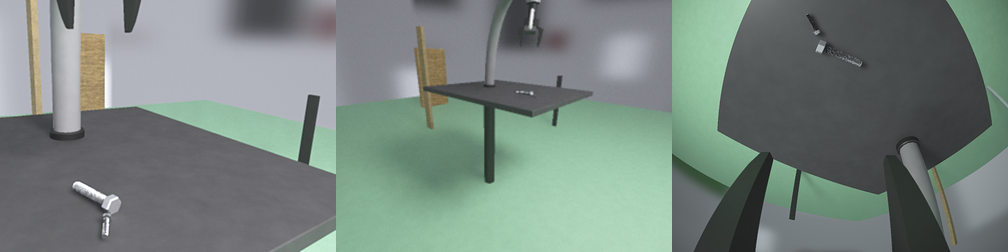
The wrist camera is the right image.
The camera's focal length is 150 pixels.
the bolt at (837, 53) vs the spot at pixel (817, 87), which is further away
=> the spot at pixel (817, 87)
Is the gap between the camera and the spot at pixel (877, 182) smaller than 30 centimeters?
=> no
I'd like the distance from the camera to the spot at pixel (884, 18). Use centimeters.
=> around 24.0 centimeters
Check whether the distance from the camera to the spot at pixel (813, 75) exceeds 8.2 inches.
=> yes
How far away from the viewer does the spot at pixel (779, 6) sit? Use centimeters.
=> around 21.7 centimeters
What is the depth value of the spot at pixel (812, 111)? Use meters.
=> around 0.407 meters
